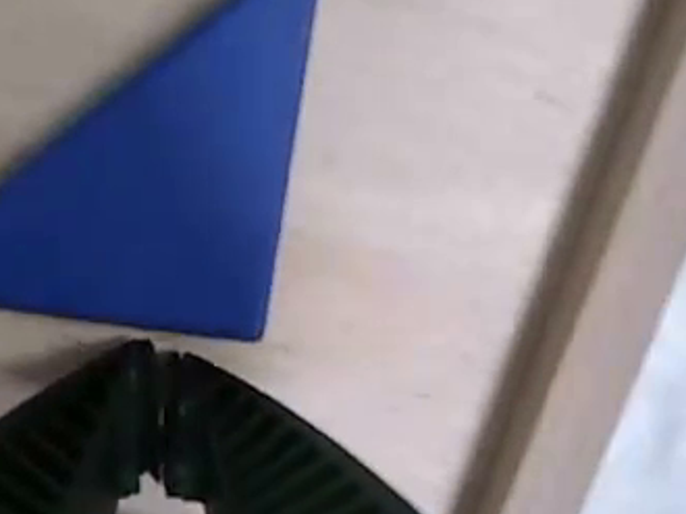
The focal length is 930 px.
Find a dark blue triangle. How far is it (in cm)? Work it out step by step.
Position in the image: (142, 221)
Opposite edges: (97, 102), (267, 313)
Apparent span = √((267 − 97)² + (313 − 102)²) = 271 px
Real span ≈ 3.2 cm
Depth = focal length × real span ÷ apparent span = 930 × 3.2 ÷ 271 = 11.0 cm
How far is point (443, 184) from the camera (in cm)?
11.2
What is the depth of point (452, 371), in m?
0.117
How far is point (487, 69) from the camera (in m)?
0.109
